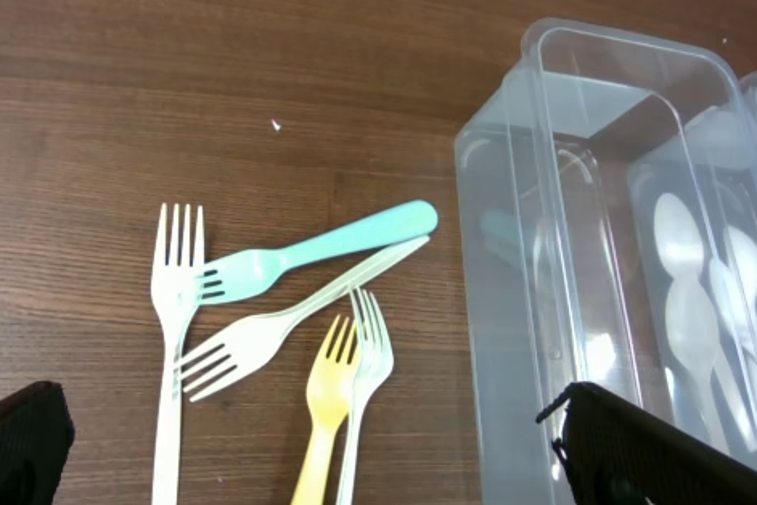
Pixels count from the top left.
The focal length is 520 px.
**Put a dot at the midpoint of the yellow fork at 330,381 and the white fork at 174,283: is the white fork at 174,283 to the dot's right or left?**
left

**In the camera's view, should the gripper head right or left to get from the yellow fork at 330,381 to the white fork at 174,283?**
left

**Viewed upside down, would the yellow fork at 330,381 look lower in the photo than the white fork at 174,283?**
no

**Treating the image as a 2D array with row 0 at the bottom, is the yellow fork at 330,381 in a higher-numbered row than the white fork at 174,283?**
no

